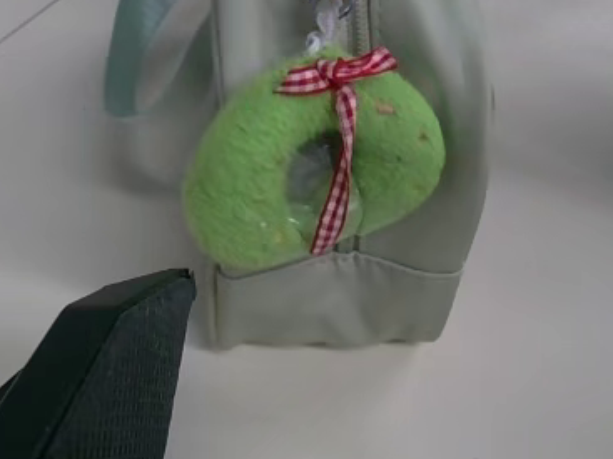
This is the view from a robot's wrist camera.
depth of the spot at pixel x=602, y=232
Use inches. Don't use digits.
thirteen inches
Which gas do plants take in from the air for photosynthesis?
Plants take in carbon dioxide.
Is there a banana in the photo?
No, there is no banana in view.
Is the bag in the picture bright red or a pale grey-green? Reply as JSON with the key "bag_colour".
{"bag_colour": "pale grey-green"}
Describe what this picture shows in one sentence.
A fuzzy green ring-shaped item with a checked bow rests against a pale bag on a white surface, with a dark gripper part at the lower left.
